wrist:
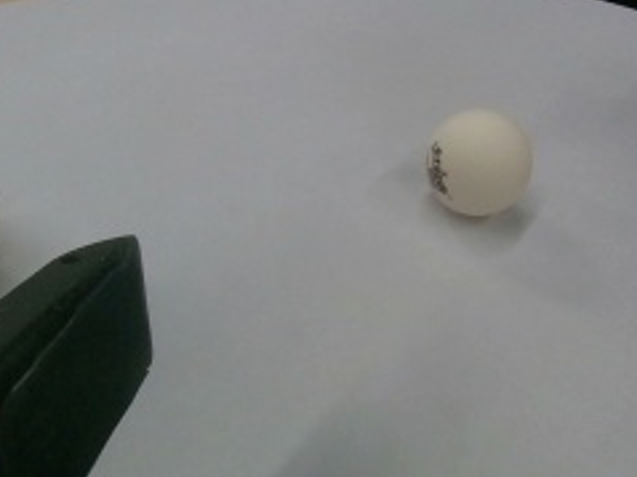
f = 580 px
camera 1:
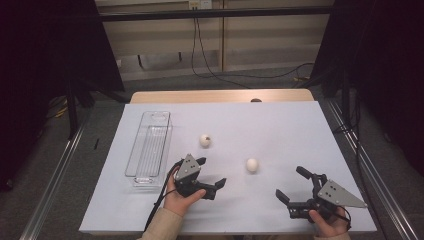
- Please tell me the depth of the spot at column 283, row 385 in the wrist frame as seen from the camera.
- Approximately 16.2 cm.
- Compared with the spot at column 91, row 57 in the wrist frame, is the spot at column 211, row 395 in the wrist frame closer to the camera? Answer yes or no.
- Yes.
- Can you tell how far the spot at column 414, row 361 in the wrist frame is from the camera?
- Approximately 17.0 cm.
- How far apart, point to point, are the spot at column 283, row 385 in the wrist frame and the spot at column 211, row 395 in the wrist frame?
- Approximately 1.9 cm.
